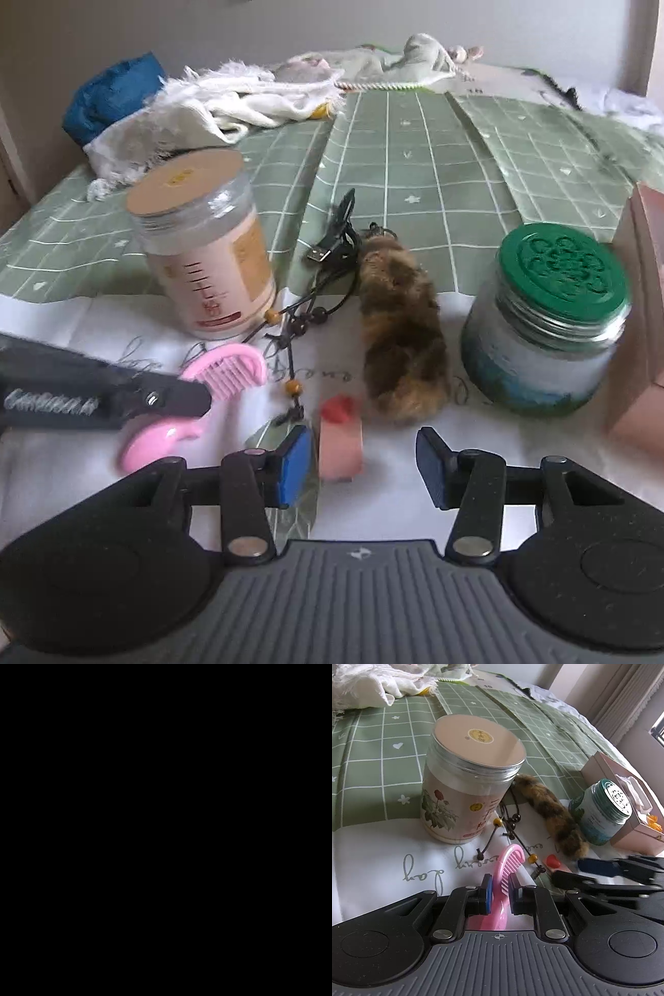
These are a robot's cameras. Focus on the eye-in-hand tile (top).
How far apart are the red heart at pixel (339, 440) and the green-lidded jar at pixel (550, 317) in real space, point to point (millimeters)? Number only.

108

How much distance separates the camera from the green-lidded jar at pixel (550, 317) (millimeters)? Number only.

133

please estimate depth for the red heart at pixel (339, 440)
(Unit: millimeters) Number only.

172

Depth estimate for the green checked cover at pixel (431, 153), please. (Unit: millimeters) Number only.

375

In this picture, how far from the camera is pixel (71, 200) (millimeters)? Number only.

426

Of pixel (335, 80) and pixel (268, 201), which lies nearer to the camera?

pixel (268, 201)

